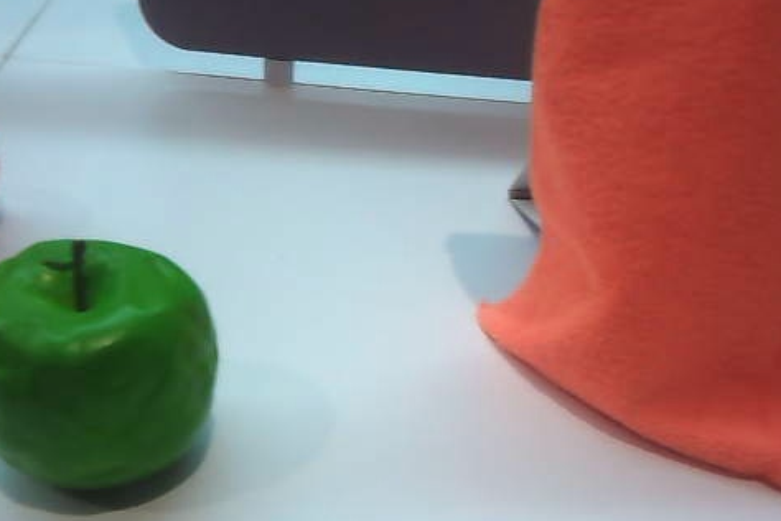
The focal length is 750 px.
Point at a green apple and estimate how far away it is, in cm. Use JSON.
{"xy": [84, 365], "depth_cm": 21.5}
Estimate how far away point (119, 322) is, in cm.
22.3
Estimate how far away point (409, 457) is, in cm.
29.0
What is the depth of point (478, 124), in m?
0.585
